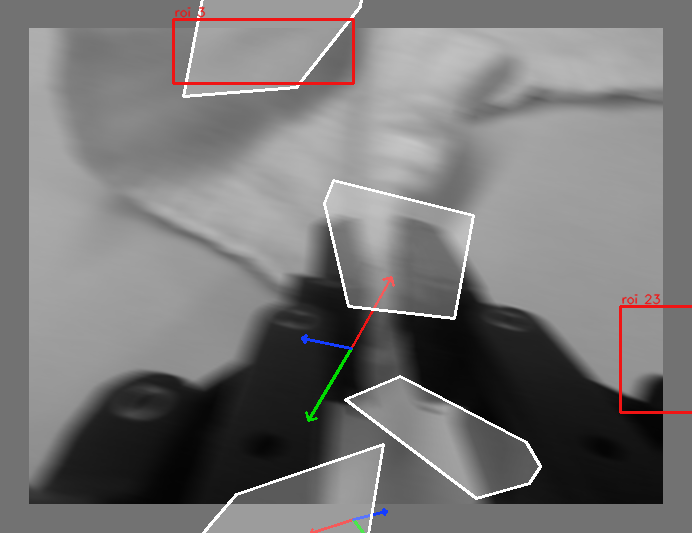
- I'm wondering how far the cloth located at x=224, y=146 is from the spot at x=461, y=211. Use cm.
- 7.4 cm
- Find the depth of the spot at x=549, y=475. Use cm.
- 4.9 cm
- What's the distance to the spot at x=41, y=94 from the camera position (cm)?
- 13.9 cm
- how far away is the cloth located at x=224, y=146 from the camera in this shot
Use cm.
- 12.1 cm
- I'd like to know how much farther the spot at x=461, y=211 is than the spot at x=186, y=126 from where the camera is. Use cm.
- 2.1 cm
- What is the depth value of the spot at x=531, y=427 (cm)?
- 5.4 cm
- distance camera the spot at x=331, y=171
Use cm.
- 12.4 cm
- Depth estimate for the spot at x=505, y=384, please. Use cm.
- 6.1 cm
